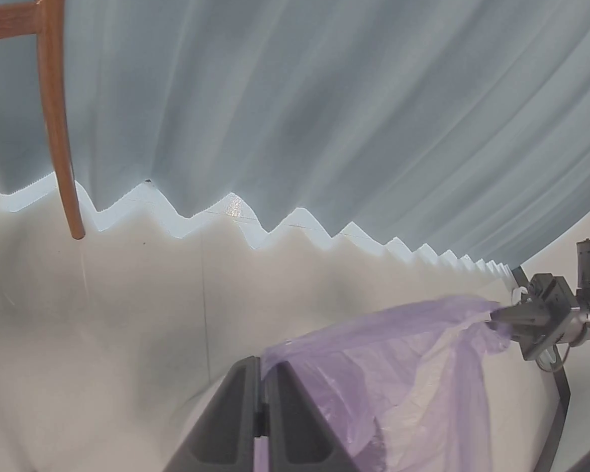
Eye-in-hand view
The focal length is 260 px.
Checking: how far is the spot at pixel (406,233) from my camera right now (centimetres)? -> 90
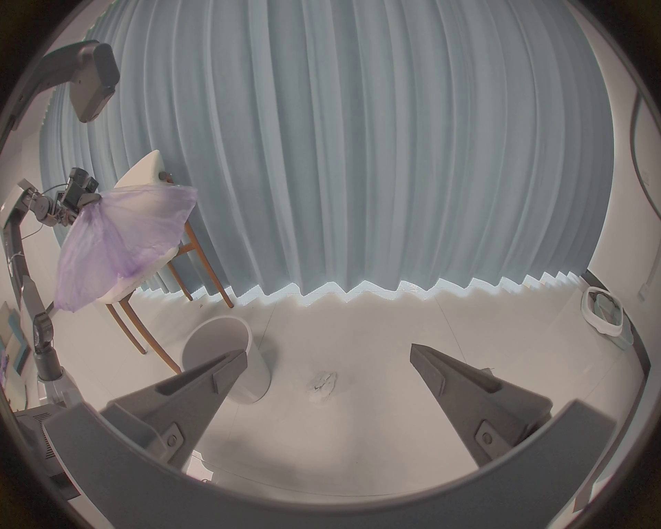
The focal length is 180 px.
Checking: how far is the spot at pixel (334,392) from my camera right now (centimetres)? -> 50
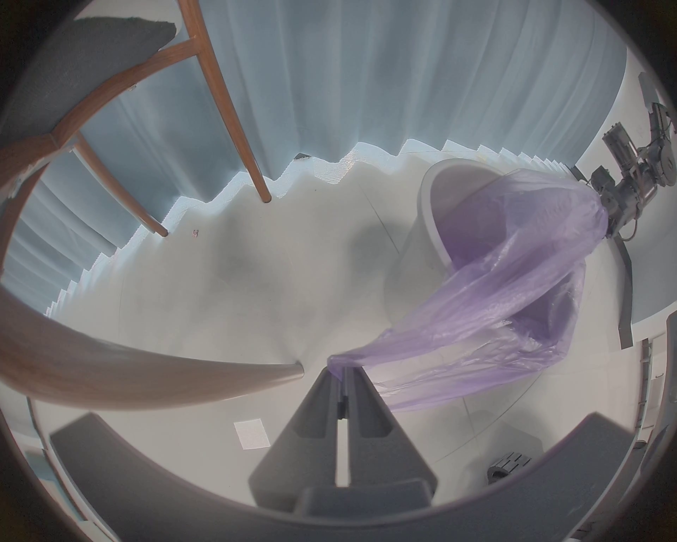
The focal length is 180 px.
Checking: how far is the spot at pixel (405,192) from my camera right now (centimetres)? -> 50
